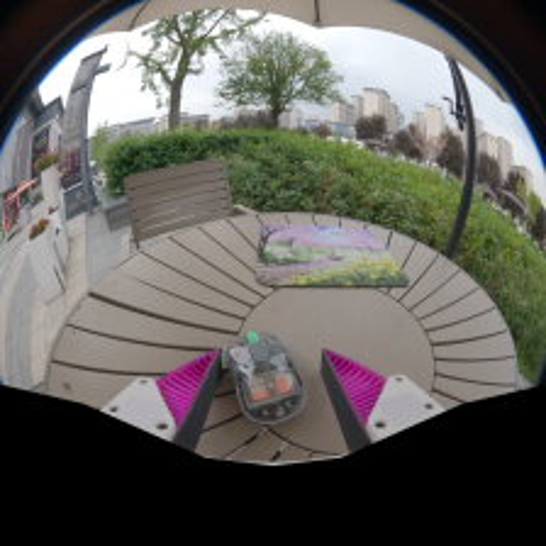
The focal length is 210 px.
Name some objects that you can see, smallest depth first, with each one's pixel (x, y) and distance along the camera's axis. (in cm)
1. colorful landscape placemat: [288, 254], 38.3 cm
2. brown slatted chair: [164, 201], 80.5 cm

